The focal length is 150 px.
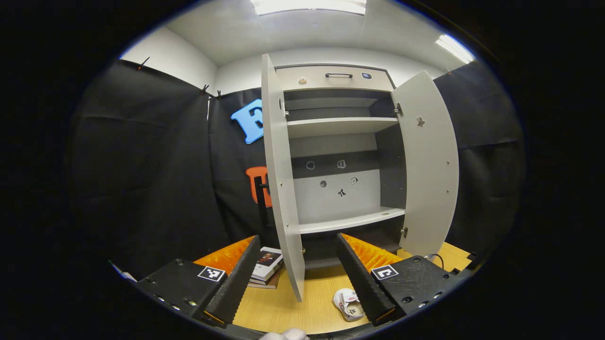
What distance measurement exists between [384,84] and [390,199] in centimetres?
64.0

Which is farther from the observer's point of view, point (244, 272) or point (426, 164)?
point (426, 164)

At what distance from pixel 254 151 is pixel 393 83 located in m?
0.982

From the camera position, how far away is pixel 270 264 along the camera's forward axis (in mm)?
556

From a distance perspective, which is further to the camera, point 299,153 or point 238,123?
point 238,123

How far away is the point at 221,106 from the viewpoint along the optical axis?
98.9cm

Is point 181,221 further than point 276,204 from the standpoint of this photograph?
Yes

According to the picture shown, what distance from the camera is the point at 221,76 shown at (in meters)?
1.150

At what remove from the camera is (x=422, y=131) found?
15.42 inches

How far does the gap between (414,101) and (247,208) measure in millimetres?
1155

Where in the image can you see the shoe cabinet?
(340, 156)

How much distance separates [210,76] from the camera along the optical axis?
105.0cm

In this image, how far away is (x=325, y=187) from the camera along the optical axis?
2.599 ft

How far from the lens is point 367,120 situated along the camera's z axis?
0.527 m

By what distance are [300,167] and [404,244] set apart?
2.201ft

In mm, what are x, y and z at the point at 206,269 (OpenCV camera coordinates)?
(-63, 74, 63)

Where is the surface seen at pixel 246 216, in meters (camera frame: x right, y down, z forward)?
(-0.387, 0.359, 0.975)

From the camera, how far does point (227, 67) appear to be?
119.6 cm
